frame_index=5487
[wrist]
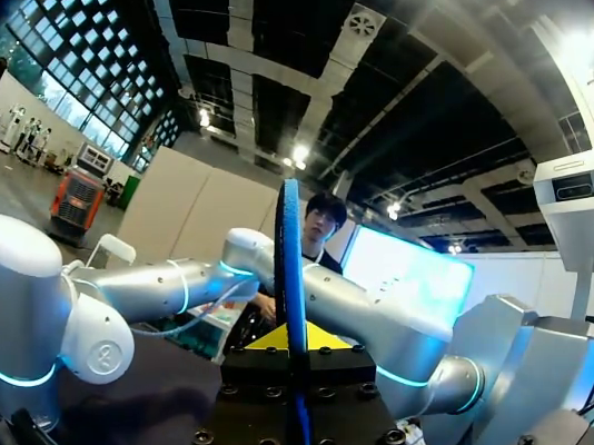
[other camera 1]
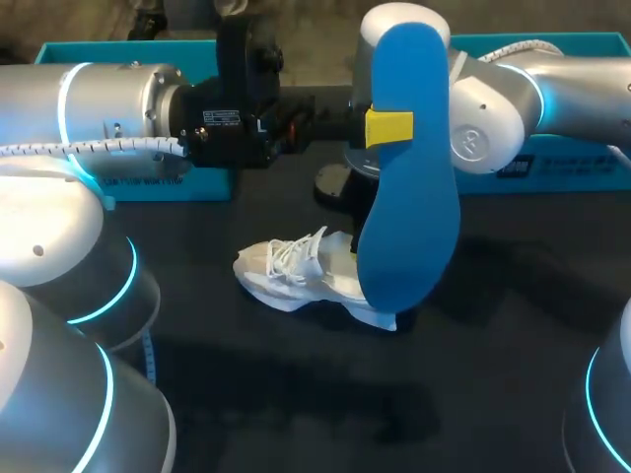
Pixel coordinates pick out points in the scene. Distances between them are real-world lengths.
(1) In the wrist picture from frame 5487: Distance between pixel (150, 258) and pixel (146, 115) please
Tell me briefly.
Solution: Straight line: 26.4 feet.
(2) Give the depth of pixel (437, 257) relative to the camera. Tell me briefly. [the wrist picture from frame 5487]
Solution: Roughly 5.2 feet from the viewpoint.
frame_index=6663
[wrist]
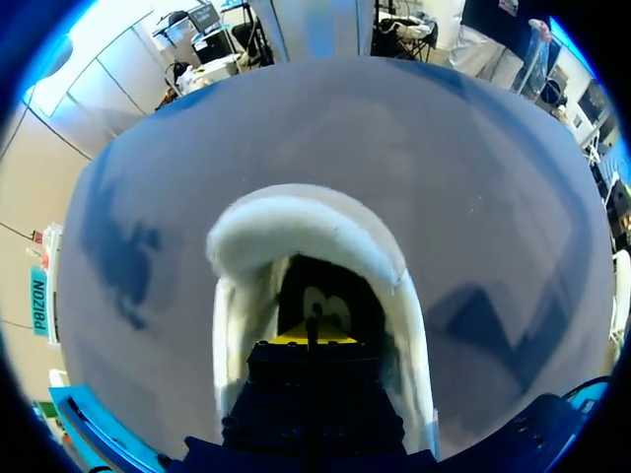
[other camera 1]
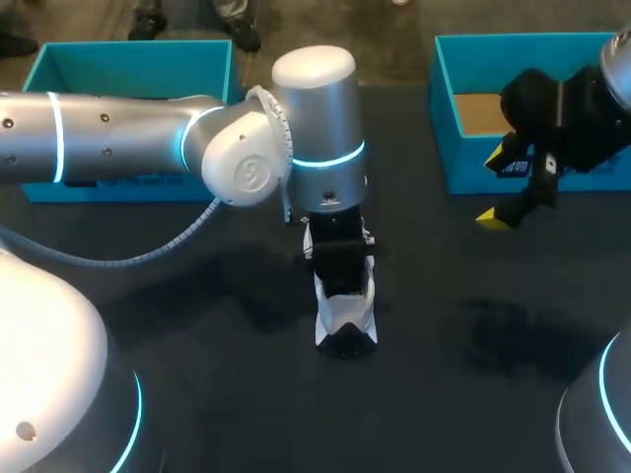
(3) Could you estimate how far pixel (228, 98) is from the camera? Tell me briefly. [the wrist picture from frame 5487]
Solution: Somewhere near 23.6 feet.
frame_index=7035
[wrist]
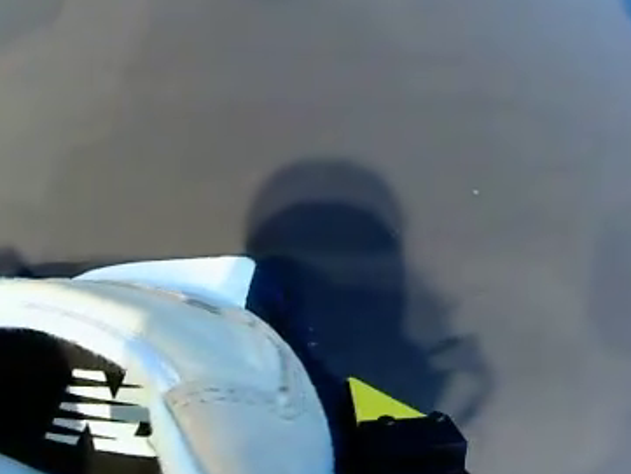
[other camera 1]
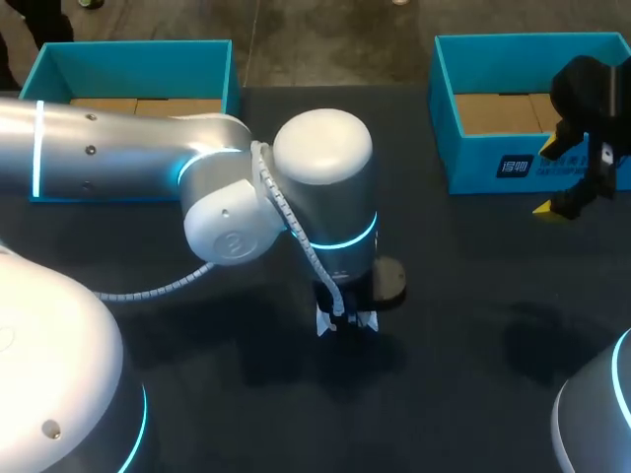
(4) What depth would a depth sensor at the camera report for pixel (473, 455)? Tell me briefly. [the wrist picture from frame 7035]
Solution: Roughly 0.5 feet from the viewpoint.
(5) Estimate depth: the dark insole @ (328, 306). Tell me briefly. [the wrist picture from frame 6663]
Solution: Roughly 0.4 feet from the viewpoint.
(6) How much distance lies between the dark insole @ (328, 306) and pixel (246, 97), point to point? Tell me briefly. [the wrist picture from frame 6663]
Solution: Somewhere around 1.0 feet.
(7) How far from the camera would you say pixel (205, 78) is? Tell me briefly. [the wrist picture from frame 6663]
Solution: Looks like 4.5 feet.
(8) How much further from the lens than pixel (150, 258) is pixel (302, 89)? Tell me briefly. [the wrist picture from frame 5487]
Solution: About 12.2 feet further away.
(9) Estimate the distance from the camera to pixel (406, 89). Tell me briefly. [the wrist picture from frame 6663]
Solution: It's 0.7 feet away.
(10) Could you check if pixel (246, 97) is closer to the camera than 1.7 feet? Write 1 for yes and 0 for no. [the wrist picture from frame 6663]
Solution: 1
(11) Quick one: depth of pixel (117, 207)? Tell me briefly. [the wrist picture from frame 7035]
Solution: The camera is 0.5 feet from pixel (117, 207).
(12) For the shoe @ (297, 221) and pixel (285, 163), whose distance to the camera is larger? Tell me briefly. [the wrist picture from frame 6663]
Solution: Pixel (285, 163), it's more distant.
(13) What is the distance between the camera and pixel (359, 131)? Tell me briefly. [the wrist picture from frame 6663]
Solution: I'd estimate 0.6 feet.
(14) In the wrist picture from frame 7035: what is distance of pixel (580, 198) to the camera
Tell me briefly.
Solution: Close to 0.5 feet.
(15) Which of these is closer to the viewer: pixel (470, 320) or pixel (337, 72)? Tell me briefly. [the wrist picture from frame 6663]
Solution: Pixel (470, 320) is closer to the camera.
